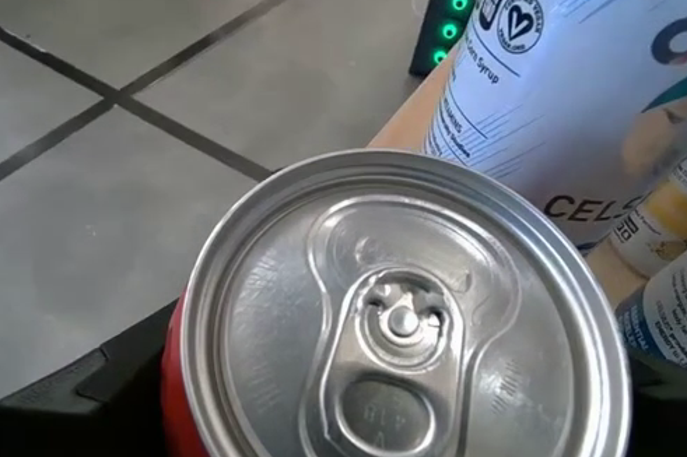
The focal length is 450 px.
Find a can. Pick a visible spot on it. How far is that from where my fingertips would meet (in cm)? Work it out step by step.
Where the fingertips would meet: at (345, 313), depth ≈ 11.0 cm
Can: at (403, 355), depth ≈ 5.9 cm
Ahead = object depth - fingertip depth = 5.9 - 11.0 = -5.1 cm
Right of the fingertips ≈ 0.3 cm
Down from the fingertips ≈ -0.3 cm
Distance = √(ahead² + right² + down²) = √((-5.1)² + 0.3² + (-0.3)²) = 5.1 cm
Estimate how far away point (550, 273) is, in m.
0.067
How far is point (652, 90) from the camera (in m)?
0.075
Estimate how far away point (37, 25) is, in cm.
215.5
